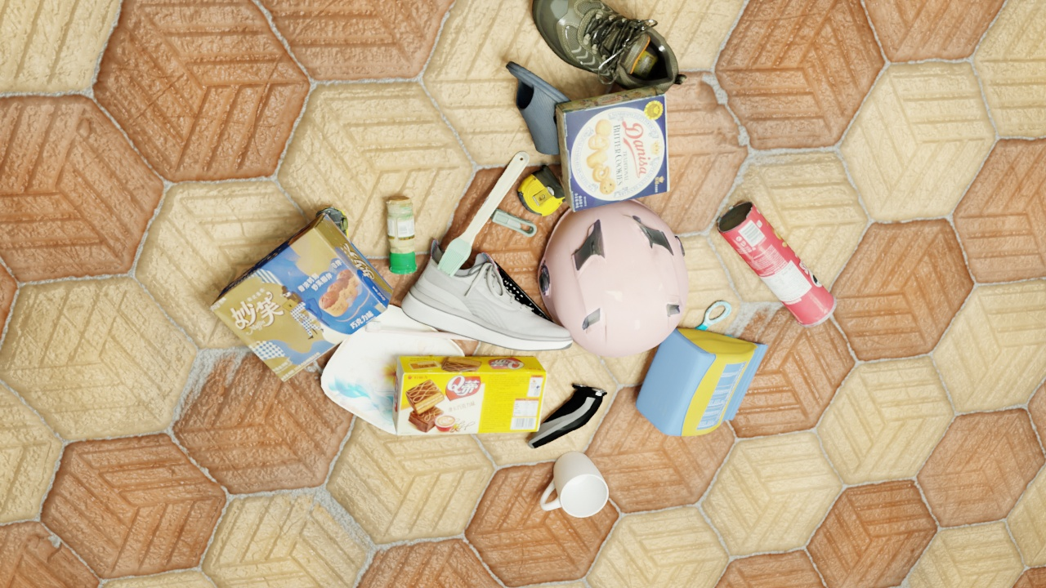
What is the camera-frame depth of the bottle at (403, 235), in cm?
110.7
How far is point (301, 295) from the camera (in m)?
1.044
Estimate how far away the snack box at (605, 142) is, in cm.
102.8
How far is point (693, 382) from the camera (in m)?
1.190
